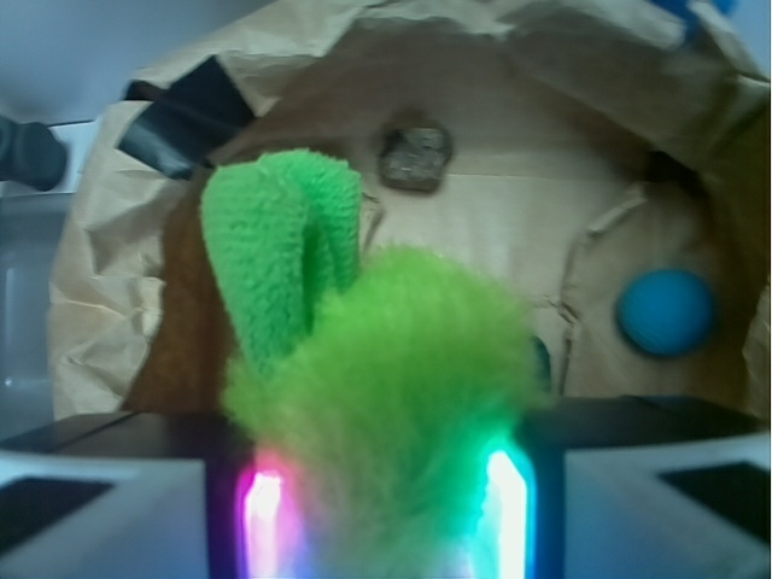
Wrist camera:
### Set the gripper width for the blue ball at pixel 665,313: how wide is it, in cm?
roughly 4.2 centimetres

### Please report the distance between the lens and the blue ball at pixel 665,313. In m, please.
roughly 0.172 metres

